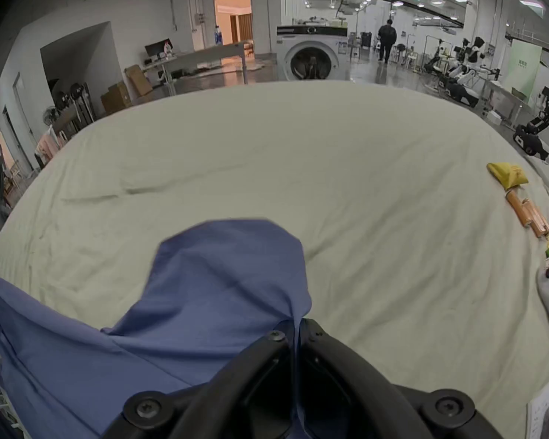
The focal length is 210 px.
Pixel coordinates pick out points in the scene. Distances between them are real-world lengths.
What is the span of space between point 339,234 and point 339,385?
0.495 ft

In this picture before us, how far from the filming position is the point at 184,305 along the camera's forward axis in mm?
202

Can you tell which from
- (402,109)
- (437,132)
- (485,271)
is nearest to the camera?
(485,271)

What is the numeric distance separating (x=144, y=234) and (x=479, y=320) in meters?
0.405

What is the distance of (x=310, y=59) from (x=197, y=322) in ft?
6.700

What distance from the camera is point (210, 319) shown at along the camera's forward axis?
0.190 meters

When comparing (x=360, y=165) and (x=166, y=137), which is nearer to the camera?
(x=360, y=165)

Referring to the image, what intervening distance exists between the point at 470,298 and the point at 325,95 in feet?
1.892

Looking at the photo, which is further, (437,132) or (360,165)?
(437,132)

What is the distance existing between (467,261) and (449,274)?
39mm

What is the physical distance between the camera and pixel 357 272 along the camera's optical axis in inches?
7.33

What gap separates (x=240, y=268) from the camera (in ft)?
0.693

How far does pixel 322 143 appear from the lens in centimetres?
33.6

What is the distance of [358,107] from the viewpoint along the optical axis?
0.449 metres

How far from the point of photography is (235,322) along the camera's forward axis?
185mm

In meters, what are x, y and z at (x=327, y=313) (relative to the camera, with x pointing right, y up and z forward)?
(0.044, -0.081, 0.166)

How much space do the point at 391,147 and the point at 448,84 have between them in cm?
475.7

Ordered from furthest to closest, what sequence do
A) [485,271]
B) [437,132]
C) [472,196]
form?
[437,132], [472,196], [485,271]

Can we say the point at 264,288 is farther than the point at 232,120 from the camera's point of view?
No

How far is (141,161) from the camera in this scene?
0.373 meters

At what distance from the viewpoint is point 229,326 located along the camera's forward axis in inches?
7.21

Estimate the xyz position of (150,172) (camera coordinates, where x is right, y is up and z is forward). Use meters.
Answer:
(-0.226, 0.085, 0.338)

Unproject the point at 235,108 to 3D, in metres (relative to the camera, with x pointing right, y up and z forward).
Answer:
(-0.105, 0.280, 0.489)
